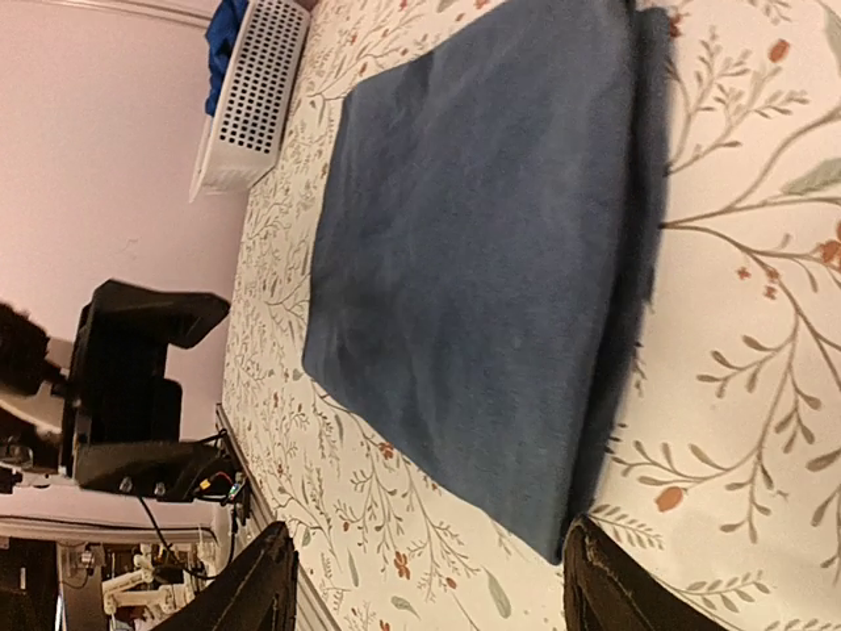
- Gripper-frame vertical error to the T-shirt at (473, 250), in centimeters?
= up 3.2
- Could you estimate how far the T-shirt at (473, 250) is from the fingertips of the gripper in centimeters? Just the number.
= 12.3
